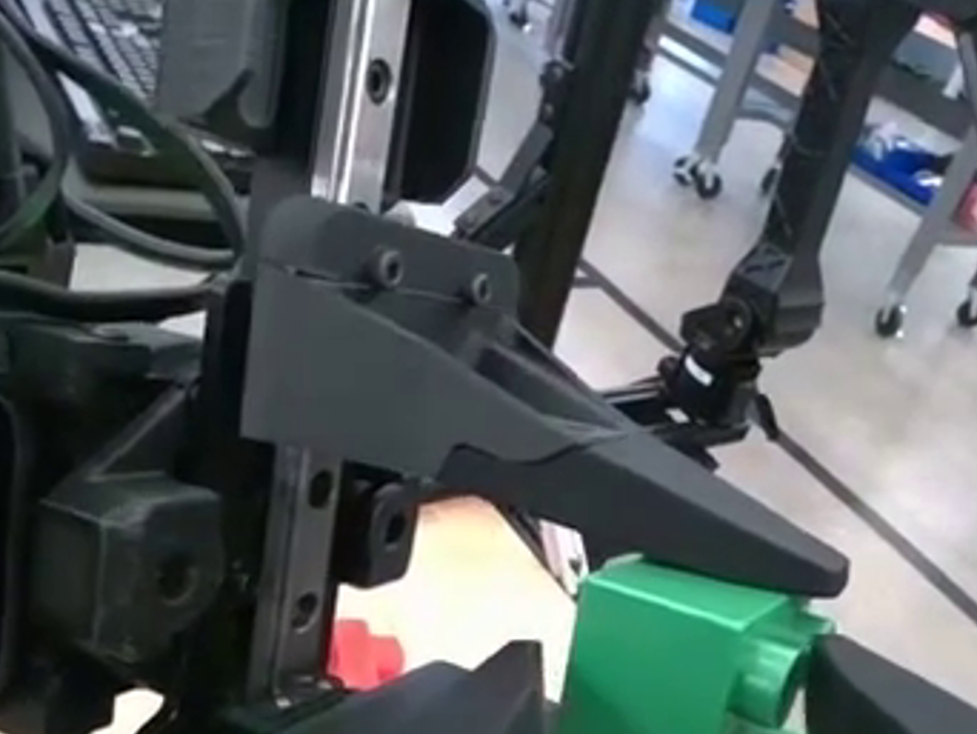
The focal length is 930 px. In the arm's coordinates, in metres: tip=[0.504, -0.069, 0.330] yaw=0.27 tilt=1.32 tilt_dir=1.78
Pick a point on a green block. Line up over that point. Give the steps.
Green block: at (678, 709)
Spot straight below the gripper: (670, 668)
Offset right in the image ≈ 0.000 m
Offset up in the image ≈ -0.008 m
Image right, in the arm's axes = (cos(yaw), sin(yaw)) = (cos(0.27), sin(0.27)) = (0.964, 0.267)
Image up, in the arm's axes = (-sin(yaw), cos(yaw)) = (-0.267, 0.964)
Move = offset right * image right + offset up * image up = 0.000 * (0.964, 0.267) + (-0.008) * (-0.267, 0.964) = (0.002, -0.008) m
New position = tip + move = (0.504, -0.069) + (0.002, -0.008) = (0.506, -0.077) m
Length of the move = sqrt(0.002^2 + (-0.008)^2) = 0.008 m
Lined up to begin with (within 0.02 m)? 0.008 < 0.02, so yes
